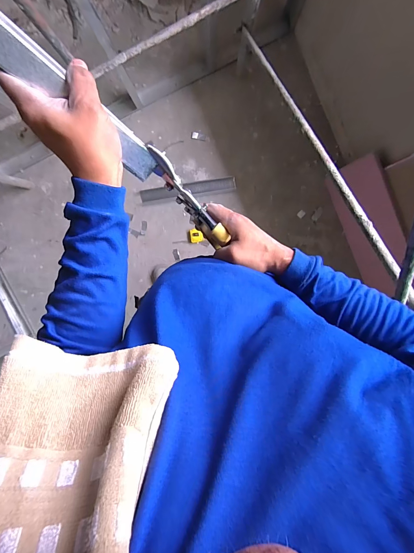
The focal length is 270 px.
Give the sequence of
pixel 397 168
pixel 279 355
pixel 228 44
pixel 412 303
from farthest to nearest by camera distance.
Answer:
pixel 228 44, pixel 397 168, pixel 412 303, pixel 279 355

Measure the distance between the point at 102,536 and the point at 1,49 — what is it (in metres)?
0.368

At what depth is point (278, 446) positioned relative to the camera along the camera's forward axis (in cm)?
18.0

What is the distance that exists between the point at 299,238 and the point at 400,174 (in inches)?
19.21

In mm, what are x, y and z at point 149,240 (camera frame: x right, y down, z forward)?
(-296, -188, 1385)

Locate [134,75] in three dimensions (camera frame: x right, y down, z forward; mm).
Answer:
(-352, -967, 1290)

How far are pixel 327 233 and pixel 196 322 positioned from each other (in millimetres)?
1230

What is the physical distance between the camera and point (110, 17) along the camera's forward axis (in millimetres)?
1257

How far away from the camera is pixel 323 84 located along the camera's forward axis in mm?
1242

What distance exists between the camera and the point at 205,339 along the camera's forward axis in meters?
0.272

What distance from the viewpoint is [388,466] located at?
6.28 inches

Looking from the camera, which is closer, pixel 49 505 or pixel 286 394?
pixel 49 505

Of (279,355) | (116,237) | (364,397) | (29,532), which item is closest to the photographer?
(29,532)

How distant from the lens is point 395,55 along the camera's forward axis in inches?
37.21

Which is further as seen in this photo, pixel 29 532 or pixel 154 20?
pixel 154 20

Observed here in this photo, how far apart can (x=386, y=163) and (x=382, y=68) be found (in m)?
0.338

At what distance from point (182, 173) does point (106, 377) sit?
1.264 meters

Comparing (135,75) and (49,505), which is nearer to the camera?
(49,505)

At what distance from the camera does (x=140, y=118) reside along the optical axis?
1.304 m

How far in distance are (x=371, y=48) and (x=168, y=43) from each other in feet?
2.880

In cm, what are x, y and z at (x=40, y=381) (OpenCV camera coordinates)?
(-12.6, 7.9, 20.3)

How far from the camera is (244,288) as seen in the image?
32.1 cm

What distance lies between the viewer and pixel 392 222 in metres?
0.977
